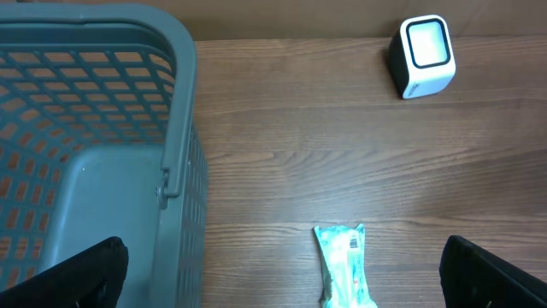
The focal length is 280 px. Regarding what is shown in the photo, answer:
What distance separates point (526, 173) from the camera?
19.10 inches

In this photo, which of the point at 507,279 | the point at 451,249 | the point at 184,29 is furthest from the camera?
the point at 184,29

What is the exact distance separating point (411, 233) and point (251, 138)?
0.313 m

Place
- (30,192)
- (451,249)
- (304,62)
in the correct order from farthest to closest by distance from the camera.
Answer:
(304,62)
(30,192)
(451,249)

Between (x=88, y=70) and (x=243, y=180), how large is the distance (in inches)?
10.66

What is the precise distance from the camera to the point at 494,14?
1.761 feet

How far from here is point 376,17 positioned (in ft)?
1.786

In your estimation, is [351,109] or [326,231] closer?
[326,231]

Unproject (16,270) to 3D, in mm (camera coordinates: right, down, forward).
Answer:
(-344, 154, 367)

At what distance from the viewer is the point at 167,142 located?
19.7 centimetres

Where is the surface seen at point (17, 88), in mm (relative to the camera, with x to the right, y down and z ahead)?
(-296, -76, 316)

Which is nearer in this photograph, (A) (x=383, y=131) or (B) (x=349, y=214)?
(B) (x=349, y=214)

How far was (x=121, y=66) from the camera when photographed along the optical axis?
0.929ft

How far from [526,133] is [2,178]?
0.823 m

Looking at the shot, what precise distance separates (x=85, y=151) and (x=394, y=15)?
62.4cm

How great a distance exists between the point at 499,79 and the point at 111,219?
76.6 centimetres

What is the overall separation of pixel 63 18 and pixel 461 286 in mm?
312

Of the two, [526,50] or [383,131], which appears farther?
[526,50]

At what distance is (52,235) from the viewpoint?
16.87 inches

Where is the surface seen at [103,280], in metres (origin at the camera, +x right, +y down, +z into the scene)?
(-0.051, 0.037, 0.081)

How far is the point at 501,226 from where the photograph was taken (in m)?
0.455

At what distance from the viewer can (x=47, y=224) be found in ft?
1.392

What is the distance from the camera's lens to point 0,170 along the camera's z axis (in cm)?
33.8
